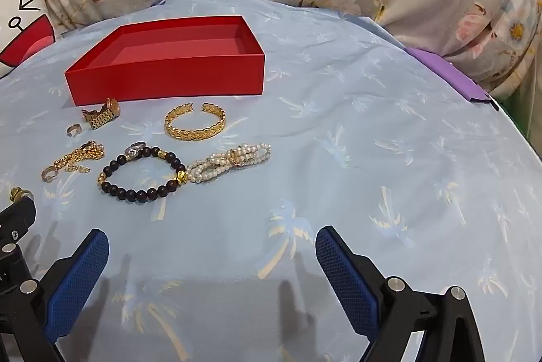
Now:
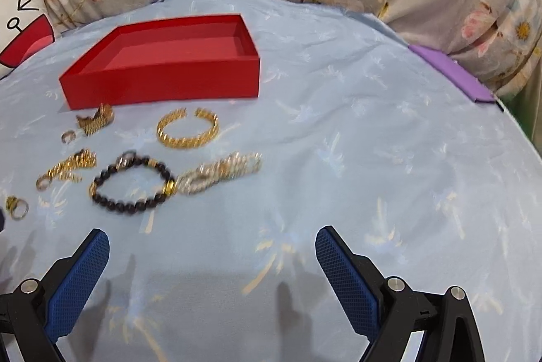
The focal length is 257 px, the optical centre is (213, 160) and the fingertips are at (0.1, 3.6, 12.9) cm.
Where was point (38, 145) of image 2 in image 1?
[41, 140]
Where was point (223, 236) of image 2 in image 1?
[235, 222]
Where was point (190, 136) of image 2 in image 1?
[199, 129]
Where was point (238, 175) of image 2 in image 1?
[249, 164]
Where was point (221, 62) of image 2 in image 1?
[227, 58]
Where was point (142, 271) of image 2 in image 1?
[154, 258]
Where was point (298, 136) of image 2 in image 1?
[303, 129]
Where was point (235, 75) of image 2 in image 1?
[240, 71]
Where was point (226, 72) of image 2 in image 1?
[231, 69]
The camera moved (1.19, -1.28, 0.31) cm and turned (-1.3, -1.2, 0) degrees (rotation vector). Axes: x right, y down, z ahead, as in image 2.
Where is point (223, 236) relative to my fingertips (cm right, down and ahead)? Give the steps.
Same point in image 1: (235, 222)
Lens distortion: small
With the camera's turn undone = (235, 222) rotated by (1.3, 1.2, 0) degrees = (240, 216)
Parallax in y = 216 − 236 = -20 px
Pixels from centre = 216 − 160 = 56 px
Depth = (focal length × move down − pixels from centre × move ahead) / parallax = (257 × (-1.28) − 56 × 0.31) / (-20) = (-328.96 − 17.36) / (-20) = -346.32 / (-20) = 17.3 cm
Right of the camera ≈ 0.7 cm
Down from the camera ≈ 5.3 cm
Offset = (right, down, depth) − fingertips = (0.7, 5.3, 17.3) − (0.1, 3.6, 12.9) = (0.6, 1.7, 4.4) cm
Between the fingers? no
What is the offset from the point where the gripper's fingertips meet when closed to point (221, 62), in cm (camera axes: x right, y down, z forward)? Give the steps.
Same point in image 1: (227, 58)
Lens distortion: small
With the camera's turn undone = (227, 58) rotated by (1.3, 1.2, 0) degrees = (233, 51)
Parallax in x = 233 − 221 = 12 px
Pixels from centre = 233 − 213 = 20 px
Depth = (focal length × move right − pixels from centre × move ahead) / parallax = (257 × 1.19 − 20 × 0.31) / 12 = (305.83 − 6.2) / 12 = 299.63 / 12 = 25.0 cm
Right of the camera ≈ 0.9 cm
Down from the camera ≈ -10.0 cm
Offset = (right, down, depth) − fingertips = (0.9, -10.0, 25.0) − (0.1, 3.6, 12.9) = (0.8, -13.6, 12.1) cm
Between the fingers? no
